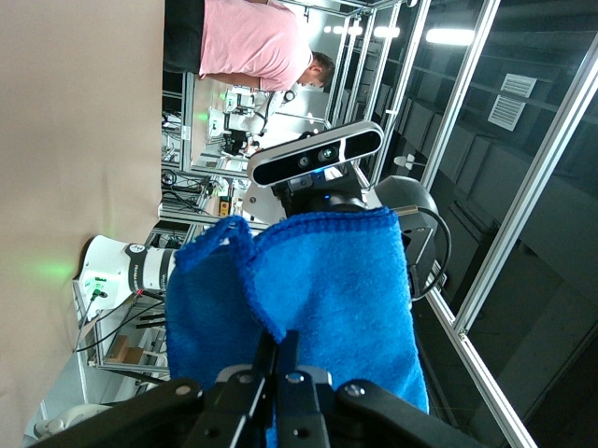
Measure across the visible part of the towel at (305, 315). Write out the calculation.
True span ≈ 11.3 cm
Endpoints: (166, 323), (410, 310)
Span in the image = √((410 − 166)² + (323 − 310)²) = 244 px
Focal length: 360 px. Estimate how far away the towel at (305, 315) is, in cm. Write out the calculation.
Depth = focal length × true span ÷ span in the image = 360 × 11.3 ÷ 244 = 16.7 cm
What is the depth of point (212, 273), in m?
0.164
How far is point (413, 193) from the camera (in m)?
0.370
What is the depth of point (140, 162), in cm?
126.6
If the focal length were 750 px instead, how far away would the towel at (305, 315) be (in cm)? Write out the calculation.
Depth = focal length × true span ÷ span in the image = 750 × 11.3 ÷ 244 = 34.7 cm
